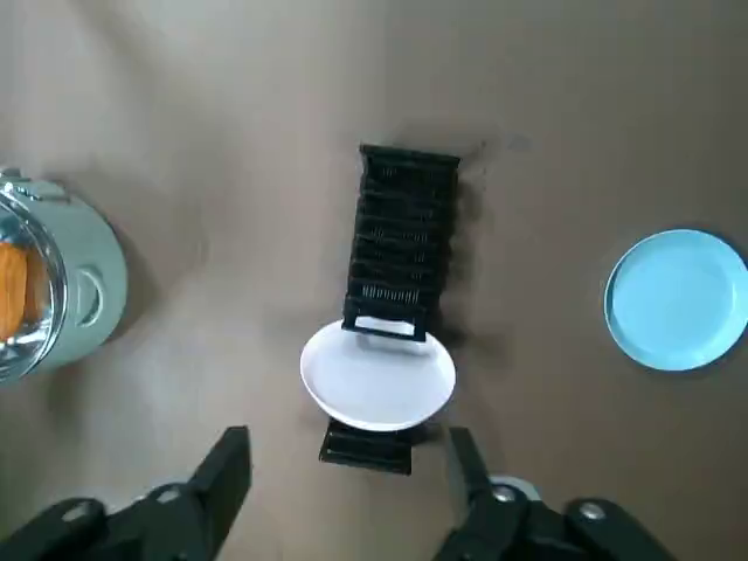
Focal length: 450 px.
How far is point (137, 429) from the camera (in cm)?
67.3
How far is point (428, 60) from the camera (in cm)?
59.1
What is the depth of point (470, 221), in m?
0.608
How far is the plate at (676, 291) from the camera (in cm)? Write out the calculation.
Actual size ~ 18.6 cm
Edges: (676, 230), (676, 371)
Apparent size = 371 - 230 = 141 px
Depth = focal length * actual size / apparent size = 450 * 18.6 / 141 = 59.4 cm
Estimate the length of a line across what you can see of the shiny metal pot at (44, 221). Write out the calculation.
Actual size ~ 22.4 cm
Edges: (63, 189), (63, 362)
Apparent size = 362 - 189 = 173 px
